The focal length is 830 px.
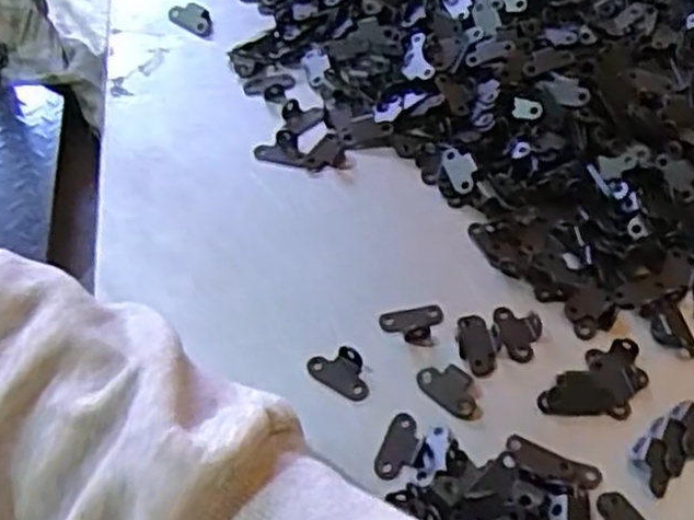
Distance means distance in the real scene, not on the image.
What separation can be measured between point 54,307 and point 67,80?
1.308m

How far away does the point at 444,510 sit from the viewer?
31.7cm

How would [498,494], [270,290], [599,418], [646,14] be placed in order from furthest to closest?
[646,14], [270,290], [599,418], [498,494]

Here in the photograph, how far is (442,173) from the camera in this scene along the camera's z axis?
1.413 feet

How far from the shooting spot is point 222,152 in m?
0.445

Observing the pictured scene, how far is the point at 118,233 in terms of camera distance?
1.365 feet

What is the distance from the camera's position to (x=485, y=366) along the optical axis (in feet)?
1.202

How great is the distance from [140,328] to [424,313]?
0.447 ft

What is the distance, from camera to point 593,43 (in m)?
0.457

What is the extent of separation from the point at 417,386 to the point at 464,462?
4.1 centimetres

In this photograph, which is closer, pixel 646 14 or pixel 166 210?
pixel 166 210

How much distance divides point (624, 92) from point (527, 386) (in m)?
0.179

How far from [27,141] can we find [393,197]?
45.61 inches

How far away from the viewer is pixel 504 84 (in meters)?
0.445

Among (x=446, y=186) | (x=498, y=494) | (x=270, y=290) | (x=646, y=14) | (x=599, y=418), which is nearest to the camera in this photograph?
(x=498, y=494)

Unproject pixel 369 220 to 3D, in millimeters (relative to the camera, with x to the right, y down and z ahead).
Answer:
(12, -20, 418)

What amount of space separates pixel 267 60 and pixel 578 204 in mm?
199

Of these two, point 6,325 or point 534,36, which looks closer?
point 6,325

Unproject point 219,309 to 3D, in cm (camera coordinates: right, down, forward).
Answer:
(-5.7, 2.2, 38.0)

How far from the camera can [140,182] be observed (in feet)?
1.422

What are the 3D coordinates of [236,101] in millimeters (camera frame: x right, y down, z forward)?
(-61, -89, 471)

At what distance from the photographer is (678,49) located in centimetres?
46.2

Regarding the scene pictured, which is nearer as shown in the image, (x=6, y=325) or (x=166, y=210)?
(x=6, y=325)
